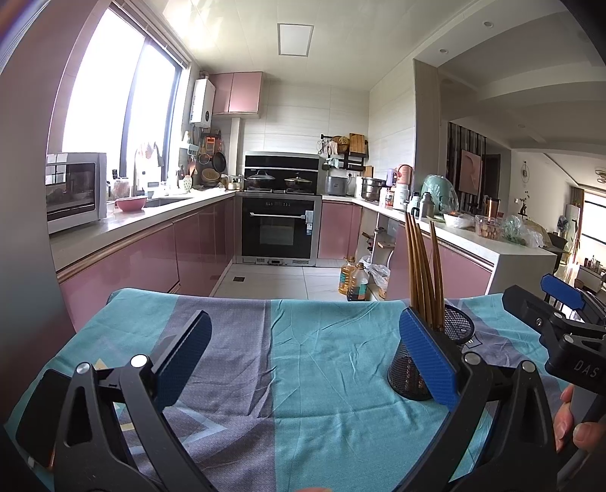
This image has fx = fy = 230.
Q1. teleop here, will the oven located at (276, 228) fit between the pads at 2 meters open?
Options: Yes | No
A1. Yes

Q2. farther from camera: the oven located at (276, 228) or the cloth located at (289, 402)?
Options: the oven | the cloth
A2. the oven

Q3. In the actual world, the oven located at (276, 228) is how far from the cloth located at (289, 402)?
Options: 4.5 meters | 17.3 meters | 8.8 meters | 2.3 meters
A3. 2.3 meters

